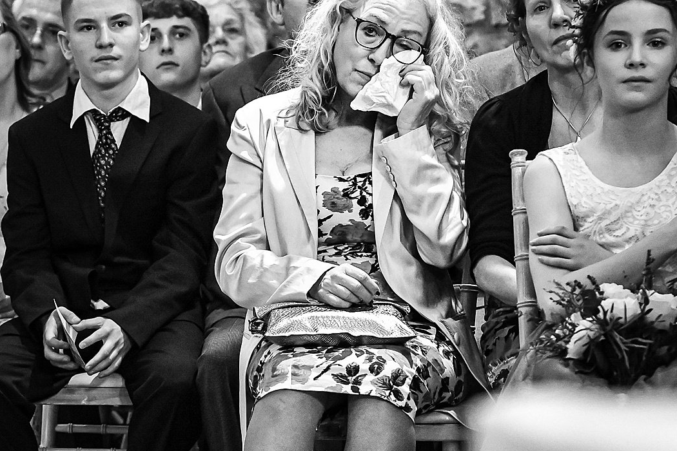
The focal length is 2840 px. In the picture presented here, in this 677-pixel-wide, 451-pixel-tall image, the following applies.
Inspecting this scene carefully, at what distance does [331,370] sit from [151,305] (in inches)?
54.0

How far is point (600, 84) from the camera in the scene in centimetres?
657

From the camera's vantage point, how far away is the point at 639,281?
6.01m

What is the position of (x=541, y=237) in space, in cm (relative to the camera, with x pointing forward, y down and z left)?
(628, 3, -45)

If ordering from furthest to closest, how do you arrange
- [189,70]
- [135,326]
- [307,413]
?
[189,70] > [135,326] > [307,413]

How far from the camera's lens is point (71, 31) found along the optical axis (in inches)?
322

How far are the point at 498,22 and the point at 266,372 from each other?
5789mm

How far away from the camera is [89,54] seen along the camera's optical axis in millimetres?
8093

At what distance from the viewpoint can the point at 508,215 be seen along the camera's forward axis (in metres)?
6.97

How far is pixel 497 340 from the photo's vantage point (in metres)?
7.06

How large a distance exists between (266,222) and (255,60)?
6.71 feet

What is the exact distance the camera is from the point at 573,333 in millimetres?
5555

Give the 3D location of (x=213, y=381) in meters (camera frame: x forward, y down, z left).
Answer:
(7.25, 0.40, 0.32)

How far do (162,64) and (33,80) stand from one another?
2.86ft

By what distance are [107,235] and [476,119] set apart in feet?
3.84

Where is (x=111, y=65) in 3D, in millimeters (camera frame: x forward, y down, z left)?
(8062, -454, 645)

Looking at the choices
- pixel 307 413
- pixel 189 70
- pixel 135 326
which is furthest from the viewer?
pixel 189 70

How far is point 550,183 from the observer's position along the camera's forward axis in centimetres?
643

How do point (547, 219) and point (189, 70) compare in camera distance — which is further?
point (189, 70)

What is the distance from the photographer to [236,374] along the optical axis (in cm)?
735

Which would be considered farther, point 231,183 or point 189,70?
point 189,70

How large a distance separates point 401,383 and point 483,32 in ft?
19.9

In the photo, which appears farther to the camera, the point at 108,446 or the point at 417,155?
the point at 108,446
